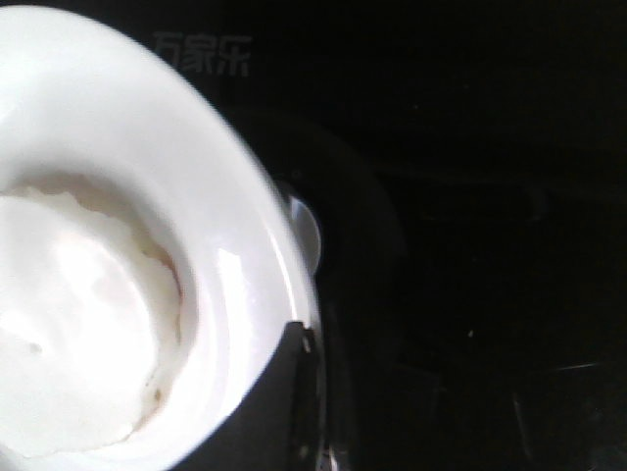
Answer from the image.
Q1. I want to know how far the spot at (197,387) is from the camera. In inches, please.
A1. It's 5.4 in away.

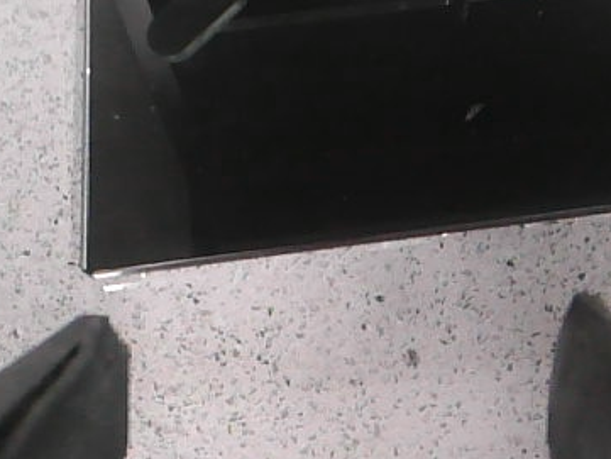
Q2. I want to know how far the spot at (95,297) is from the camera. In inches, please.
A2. It's 11.7 in away.

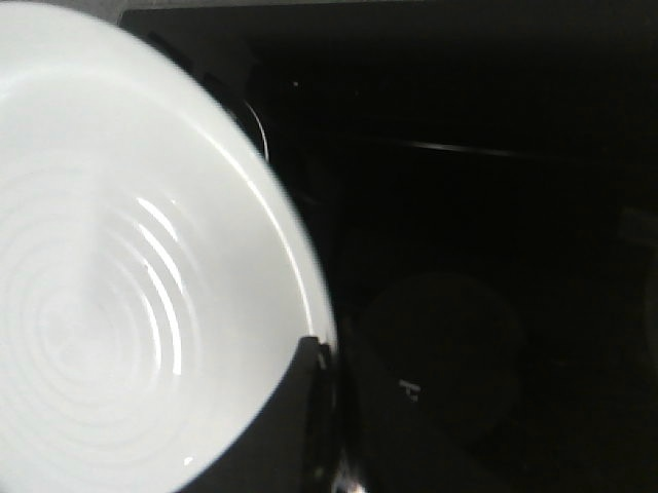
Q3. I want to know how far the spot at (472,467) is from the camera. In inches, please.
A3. It's 2.6 in away.

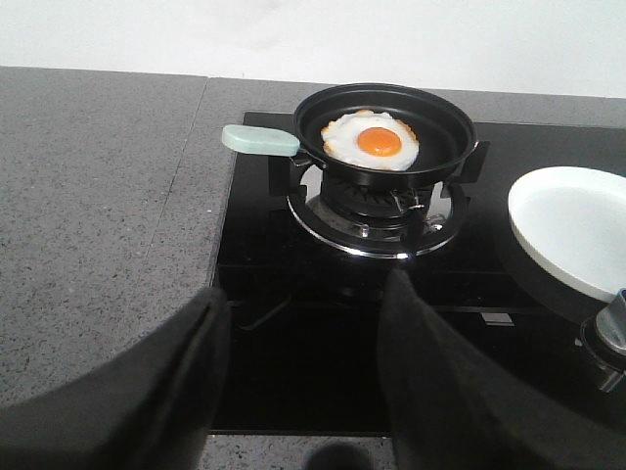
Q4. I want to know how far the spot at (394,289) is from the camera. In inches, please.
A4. It's 4.7 in away.

